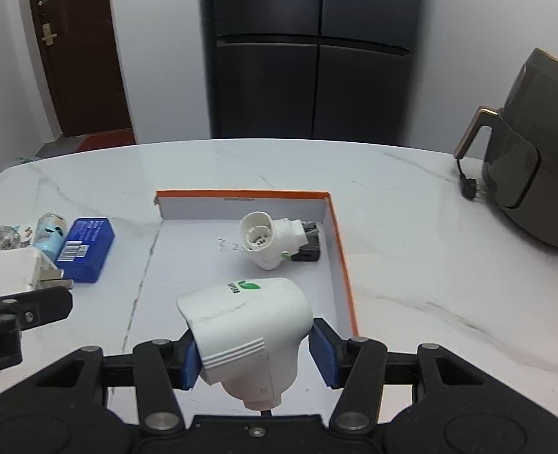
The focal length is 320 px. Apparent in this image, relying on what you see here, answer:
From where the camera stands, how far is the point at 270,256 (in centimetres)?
34.4

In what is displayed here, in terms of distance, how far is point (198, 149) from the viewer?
1.937 ft

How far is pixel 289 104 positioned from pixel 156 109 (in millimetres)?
568

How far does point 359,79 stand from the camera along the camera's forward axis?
1243 millimetres

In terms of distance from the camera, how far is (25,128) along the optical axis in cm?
175.9

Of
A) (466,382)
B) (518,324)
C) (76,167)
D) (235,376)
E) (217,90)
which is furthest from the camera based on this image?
(217,90)

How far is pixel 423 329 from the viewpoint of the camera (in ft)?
1.066

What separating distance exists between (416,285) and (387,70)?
3.784ft

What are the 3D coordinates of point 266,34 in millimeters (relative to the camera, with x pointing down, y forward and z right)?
(-755, 1116, -36)

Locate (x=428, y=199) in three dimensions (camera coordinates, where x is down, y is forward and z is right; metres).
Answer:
(-0.049, 0.504, 0.249)

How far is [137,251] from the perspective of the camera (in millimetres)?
396

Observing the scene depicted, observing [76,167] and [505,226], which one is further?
[76,167]

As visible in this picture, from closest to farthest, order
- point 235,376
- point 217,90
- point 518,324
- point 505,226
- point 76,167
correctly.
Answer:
point 235,376
point 518,324
point 505,226
point 76,167
point 217,90

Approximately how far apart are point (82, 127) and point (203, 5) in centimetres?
170.5

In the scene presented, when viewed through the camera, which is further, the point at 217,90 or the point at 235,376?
the point at 217,90

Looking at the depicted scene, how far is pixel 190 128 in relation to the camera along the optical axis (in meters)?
1.347

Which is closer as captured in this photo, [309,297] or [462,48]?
[309,297]

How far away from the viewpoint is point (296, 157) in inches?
22.58

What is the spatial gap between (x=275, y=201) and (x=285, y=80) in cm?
100.2

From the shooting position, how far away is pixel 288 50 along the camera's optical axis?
1.159 metres

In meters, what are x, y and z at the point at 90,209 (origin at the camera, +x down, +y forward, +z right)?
(-0.032, 0.458, -0.300)

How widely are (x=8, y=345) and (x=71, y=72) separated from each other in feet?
8.339

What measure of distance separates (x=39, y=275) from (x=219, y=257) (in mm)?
256
